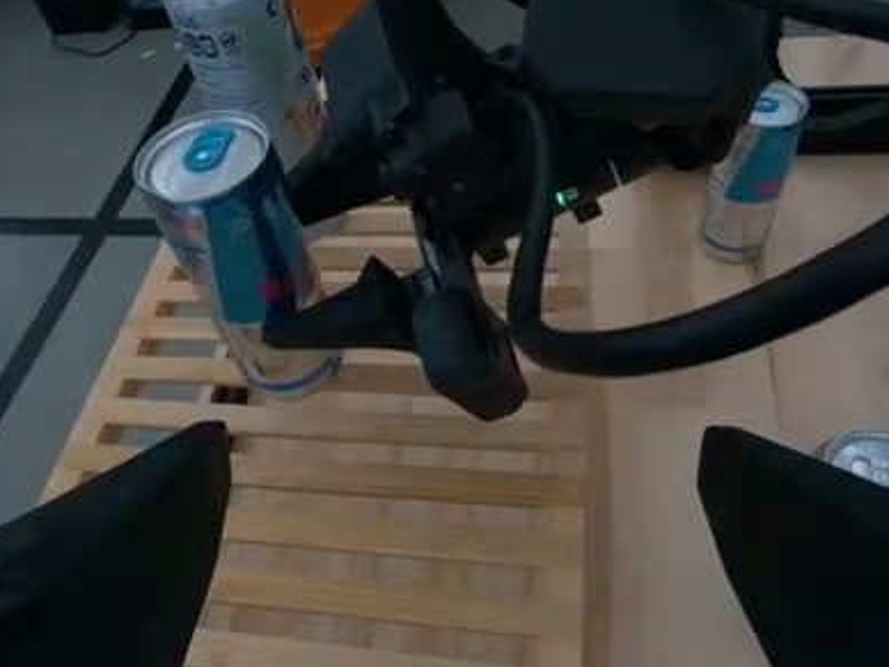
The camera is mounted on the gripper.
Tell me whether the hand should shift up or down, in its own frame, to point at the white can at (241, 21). up
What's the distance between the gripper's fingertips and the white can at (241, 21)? 278 mm
